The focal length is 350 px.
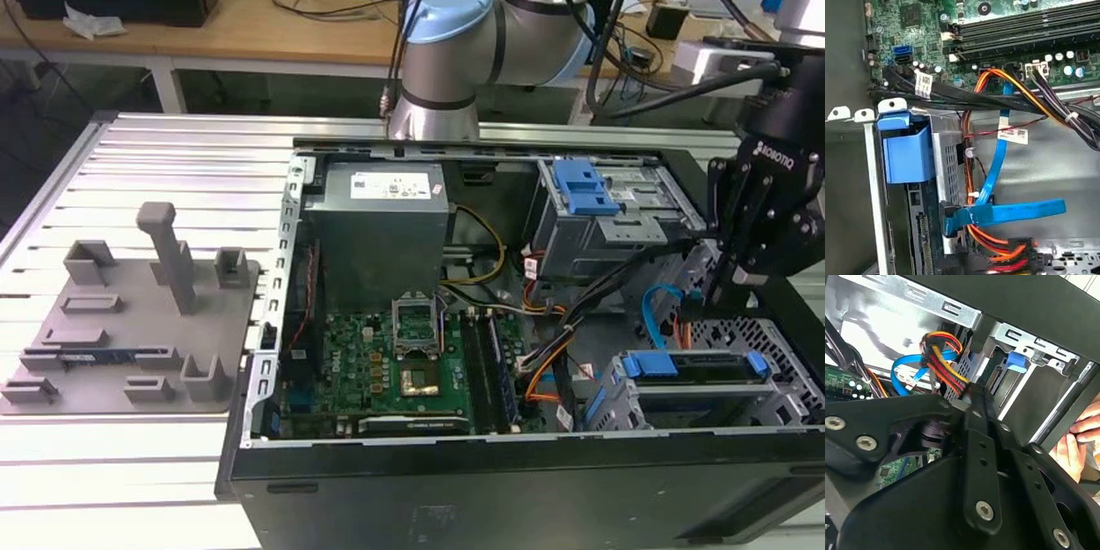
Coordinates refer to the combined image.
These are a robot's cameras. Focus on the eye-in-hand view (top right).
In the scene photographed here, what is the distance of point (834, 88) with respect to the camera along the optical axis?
0.265 metres

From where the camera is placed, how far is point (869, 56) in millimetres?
336

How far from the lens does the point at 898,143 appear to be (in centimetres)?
19.4

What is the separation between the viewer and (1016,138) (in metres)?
0.278

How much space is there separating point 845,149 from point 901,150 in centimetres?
11.3

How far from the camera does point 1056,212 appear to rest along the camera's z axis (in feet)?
0.602

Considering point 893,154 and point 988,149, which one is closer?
point 893,154

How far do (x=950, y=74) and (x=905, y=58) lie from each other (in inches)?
1.80

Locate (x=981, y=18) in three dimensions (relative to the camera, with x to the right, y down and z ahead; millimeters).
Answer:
(17, -110, 325)

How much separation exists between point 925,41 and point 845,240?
19.4cm

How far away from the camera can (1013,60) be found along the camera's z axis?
1.028 feet

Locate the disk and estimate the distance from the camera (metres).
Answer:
(923, 229), 0.199 metres

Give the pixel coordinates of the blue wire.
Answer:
(995,164)

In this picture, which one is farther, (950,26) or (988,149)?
(988,149)

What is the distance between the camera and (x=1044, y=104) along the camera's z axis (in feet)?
0.860

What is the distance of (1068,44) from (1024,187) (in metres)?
0.136

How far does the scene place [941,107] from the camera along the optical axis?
0.893 feet

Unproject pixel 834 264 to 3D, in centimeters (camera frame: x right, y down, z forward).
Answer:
(-8.8, 8.8, 23.6)

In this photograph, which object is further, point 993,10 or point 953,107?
point 993,10
